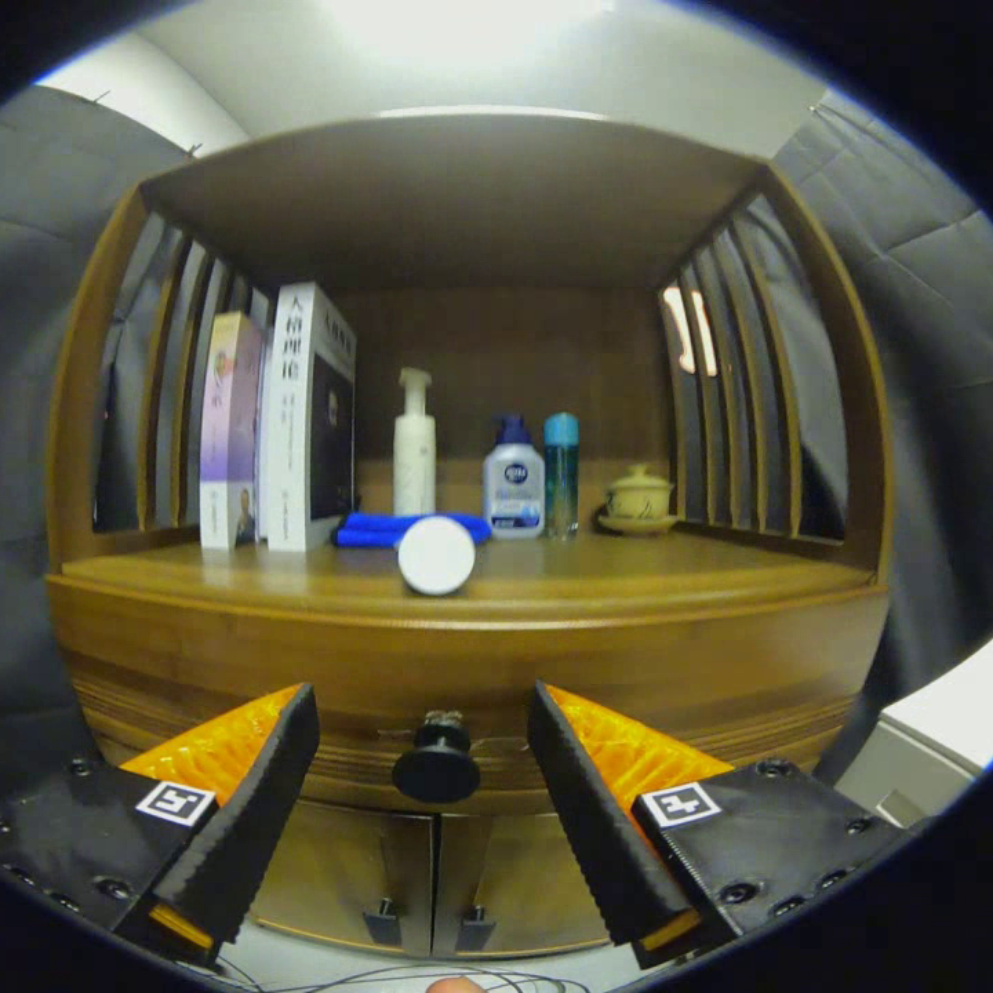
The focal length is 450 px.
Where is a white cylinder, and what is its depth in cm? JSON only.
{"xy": [437, 555], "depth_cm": 21.1}
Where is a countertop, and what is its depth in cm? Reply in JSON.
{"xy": [646, 573], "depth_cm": 26.1}
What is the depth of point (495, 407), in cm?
53.5
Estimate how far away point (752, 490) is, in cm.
33.6
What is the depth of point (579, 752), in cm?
9.7
